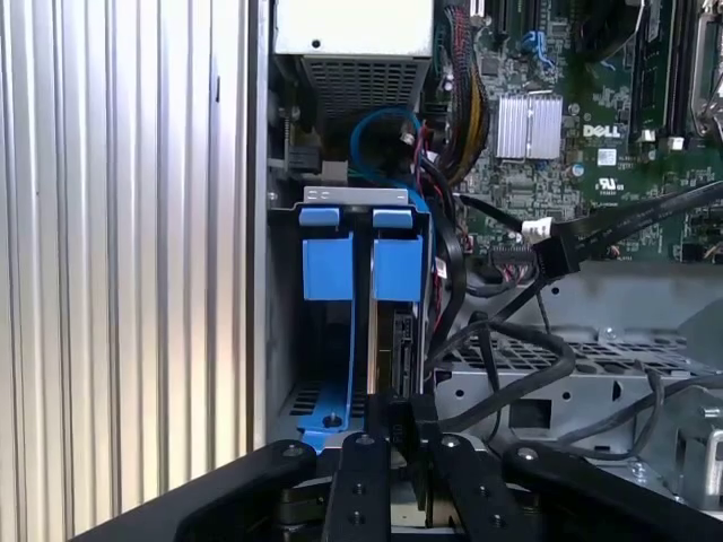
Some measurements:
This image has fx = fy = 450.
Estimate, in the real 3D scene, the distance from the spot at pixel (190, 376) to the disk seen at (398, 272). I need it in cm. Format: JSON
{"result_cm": 24.1}
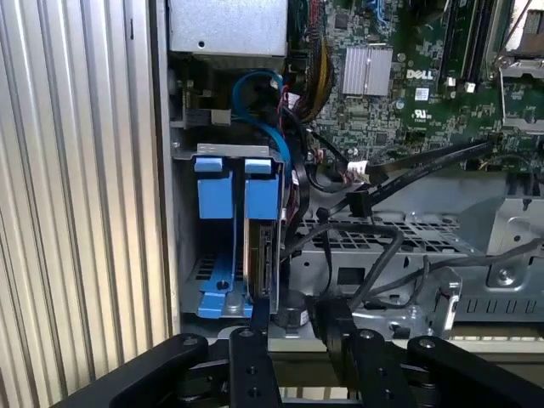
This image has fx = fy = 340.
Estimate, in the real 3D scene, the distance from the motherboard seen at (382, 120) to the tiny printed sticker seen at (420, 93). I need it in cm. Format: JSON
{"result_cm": 4.4}
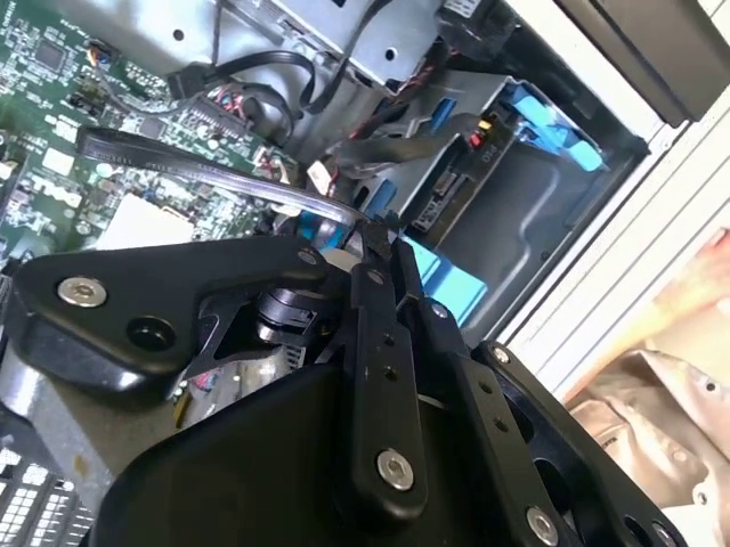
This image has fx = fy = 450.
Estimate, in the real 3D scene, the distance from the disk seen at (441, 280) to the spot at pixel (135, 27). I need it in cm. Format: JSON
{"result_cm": 22.4}
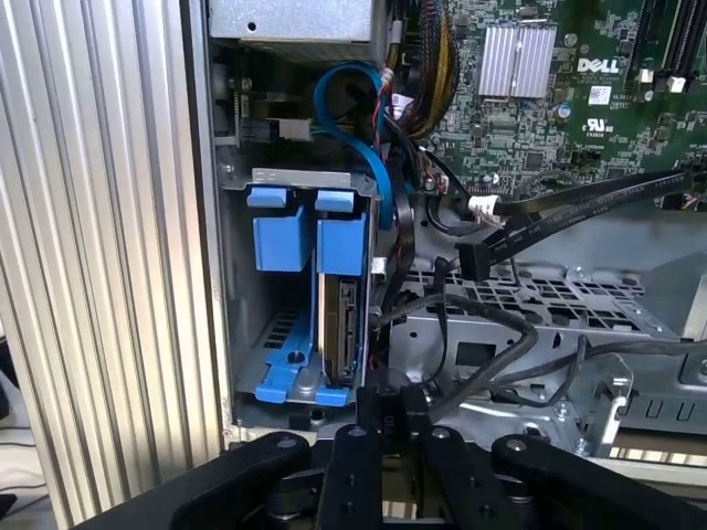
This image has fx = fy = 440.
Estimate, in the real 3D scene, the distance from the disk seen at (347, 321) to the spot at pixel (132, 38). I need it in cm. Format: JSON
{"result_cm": 28.0}
